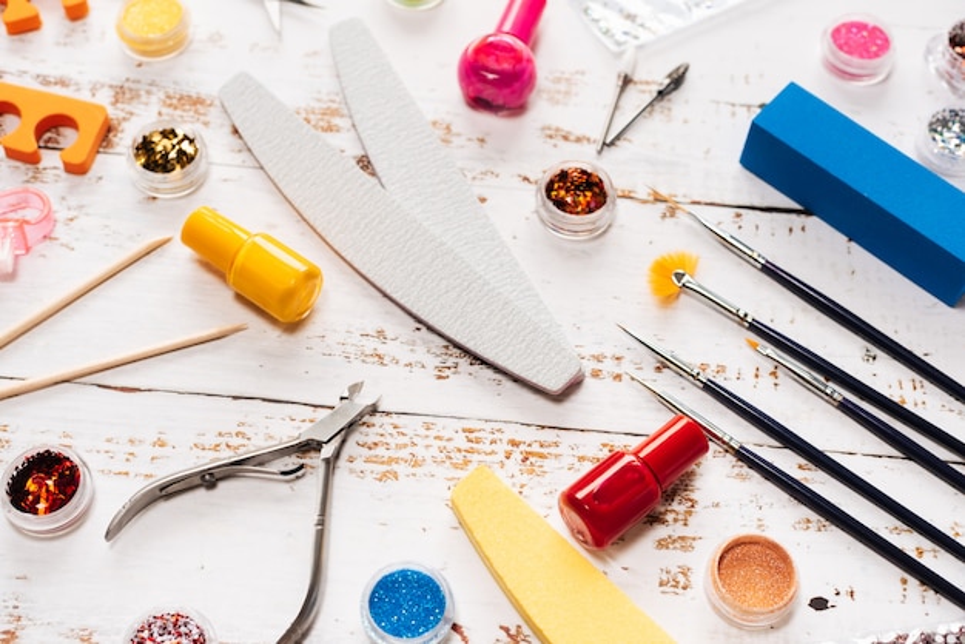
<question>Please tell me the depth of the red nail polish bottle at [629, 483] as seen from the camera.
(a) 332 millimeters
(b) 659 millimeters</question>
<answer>b</answer>
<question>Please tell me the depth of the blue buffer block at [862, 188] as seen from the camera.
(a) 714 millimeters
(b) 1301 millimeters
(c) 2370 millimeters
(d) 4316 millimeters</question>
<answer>a</answer>
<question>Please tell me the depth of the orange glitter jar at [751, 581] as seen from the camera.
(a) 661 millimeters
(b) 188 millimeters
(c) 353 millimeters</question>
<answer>a</answer>
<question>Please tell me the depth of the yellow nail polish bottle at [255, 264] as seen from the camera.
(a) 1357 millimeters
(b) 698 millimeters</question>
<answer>b</answer>
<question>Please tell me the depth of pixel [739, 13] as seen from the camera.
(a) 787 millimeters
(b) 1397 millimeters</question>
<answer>a</answer>
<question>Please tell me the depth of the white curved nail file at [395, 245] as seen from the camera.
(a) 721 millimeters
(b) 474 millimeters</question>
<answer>a</answer>
